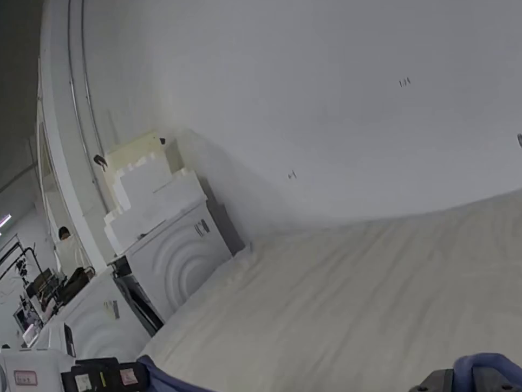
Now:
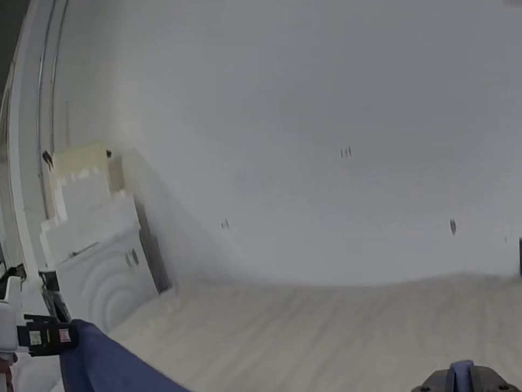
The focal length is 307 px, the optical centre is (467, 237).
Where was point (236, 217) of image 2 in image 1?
[302, 165]
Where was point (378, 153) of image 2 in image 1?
[436, 78]
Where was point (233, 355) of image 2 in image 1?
[315, 288]
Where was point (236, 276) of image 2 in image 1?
[308, 223]
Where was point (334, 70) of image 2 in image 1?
[379, 7]
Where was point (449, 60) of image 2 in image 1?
out of view
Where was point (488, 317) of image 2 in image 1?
out of view
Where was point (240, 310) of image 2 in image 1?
[317, 250]
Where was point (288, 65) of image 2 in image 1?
[331, 12]
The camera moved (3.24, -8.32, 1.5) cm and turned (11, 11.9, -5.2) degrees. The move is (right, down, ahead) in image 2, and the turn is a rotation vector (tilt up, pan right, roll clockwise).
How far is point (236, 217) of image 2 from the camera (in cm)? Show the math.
Match in image 1: (302, 165)
Lens distortion: too large to triangulate
Depth ≈ 103.0 cm
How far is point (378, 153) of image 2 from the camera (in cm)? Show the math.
Match in image 1: (436, 78)
Lens distortion: too large to triangulate
Depth ≈ 95.4 cm
